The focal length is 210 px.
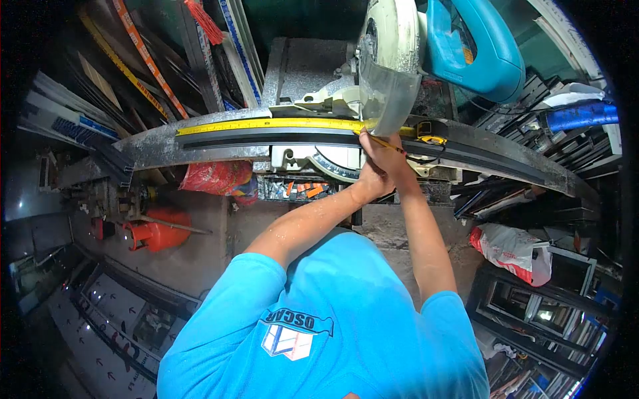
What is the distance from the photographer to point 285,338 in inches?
7.05

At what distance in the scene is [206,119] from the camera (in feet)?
1.665

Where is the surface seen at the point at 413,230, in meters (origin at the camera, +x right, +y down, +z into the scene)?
(0.184, 0.037, 0.369)

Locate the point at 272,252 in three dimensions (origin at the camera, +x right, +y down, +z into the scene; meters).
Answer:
(-0.067, 0.059, 0.288)

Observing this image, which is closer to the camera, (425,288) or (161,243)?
(425,288)

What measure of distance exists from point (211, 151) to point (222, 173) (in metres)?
0.415

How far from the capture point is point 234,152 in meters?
0.518

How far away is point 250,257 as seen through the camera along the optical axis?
0.879ft

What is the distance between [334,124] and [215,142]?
13.11 inches

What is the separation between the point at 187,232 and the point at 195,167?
2.250 feet

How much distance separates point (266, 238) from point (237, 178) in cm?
80.6

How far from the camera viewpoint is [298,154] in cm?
51.2

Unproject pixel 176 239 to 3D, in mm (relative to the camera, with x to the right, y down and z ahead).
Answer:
(-977, 191, 1143)

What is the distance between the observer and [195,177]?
0.814m

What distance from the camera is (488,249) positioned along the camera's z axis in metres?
1.112

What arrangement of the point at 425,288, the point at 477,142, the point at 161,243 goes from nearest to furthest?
the point at 425,288, the point at 477,142, the point at 161,243

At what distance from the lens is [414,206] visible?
368 millimetres

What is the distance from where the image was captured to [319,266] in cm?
34.1

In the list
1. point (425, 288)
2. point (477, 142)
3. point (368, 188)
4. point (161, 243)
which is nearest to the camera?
point (425, 288)

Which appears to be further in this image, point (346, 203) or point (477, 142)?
point (477, 142)

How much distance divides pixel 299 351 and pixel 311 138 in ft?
1.490

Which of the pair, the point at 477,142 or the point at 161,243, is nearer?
the point at 477,142

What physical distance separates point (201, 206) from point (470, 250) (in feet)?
6.923
